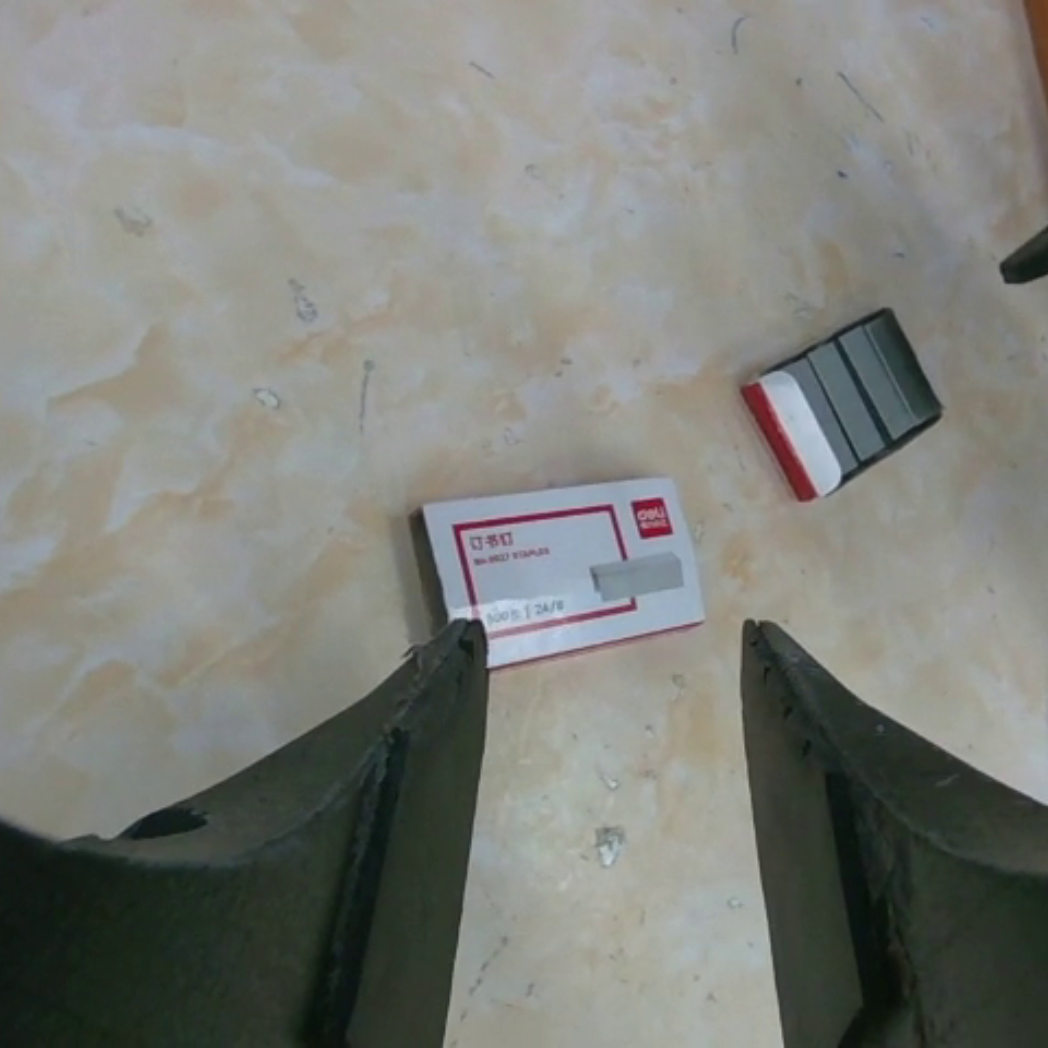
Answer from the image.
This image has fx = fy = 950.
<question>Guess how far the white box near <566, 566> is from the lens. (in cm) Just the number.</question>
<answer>22.1</answer>
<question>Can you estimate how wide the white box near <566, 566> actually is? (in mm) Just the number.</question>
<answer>38</answer>
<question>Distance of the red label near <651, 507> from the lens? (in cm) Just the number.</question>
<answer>23.7</answer>
